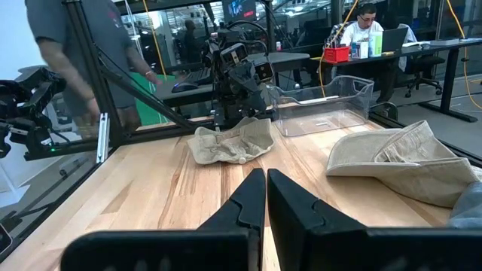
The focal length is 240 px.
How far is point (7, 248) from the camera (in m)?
0.373
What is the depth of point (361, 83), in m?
0.619
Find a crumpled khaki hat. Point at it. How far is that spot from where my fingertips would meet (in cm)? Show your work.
Where the fingertips would meet: at (268, 178), depth ≈ 10.9 cm
Crumpled khaki hat: at (230, 141), depth ≈ 65.9 cm
Ahead = object depth - fingertip depth = 65.9 - 10.9 = 55.0 cm
Right of the fingertips ≈ -5.0 cm
Down from the fingertips ≈ -0.6 cm
Total distance = √(ahead² + right² + down²) = √(55.0² + (-5.0)² + (-0.6)²) = 55.2 cm
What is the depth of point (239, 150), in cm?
59.6
